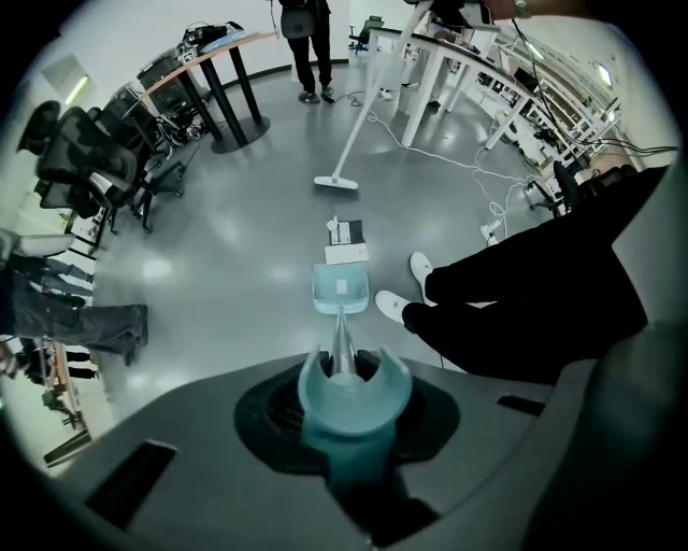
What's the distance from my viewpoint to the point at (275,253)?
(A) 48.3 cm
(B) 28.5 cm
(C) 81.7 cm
C
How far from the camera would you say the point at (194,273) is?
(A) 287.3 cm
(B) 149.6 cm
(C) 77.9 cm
C
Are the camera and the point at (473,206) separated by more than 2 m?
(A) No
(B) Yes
A
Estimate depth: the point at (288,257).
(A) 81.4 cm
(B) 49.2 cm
A
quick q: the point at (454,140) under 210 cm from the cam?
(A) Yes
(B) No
A
